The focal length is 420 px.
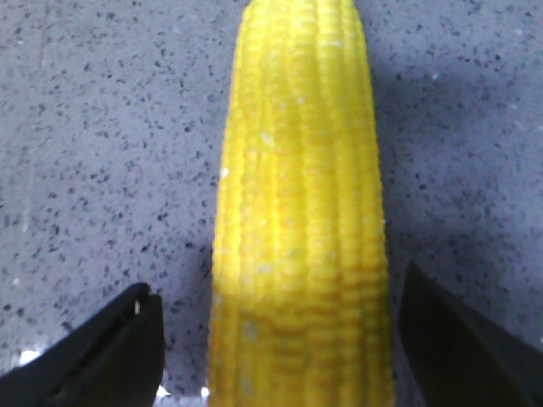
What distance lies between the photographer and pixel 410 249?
0.153 meters

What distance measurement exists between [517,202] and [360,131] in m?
0.074

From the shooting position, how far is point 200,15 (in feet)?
0.537

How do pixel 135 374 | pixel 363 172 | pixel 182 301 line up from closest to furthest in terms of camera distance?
1. pixel 135 374
2. pixel 363 172
3. pixel 182 301

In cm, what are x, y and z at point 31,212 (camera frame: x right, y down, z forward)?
(-8.7, 0.3, 15.5)

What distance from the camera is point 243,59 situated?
12.8 centimetres

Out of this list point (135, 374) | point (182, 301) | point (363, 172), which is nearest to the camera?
point (135, 374)

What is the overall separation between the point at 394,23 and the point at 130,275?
0.446 ft

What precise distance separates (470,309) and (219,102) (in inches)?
4.33

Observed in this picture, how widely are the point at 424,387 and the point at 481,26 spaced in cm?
13.4

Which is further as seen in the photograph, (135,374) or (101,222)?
(101,222)

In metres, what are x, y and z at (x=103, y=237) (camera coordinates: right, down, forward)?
(-0.060, 0.012, 0.154)

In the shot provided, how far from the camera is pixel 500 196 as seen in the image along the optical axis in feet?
0.509

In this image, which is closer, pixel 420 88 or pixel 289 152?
pixel 289 152

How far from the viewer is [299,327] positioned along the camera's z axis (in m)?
0.106

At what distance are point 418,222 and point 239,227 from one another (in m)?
0.072

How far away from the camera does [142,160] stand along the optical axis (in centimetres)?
15.7

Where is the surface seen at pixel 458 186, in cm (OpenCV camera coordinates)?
(6.8, -0.6, 15.5)

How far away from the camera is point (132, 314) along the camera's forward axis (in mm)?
97

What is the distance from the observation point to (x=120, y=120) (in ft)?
0.521

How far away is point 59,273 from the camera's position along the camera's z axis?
0.499ft

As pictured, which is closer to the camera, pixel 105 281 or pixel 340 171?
pixel 340 171
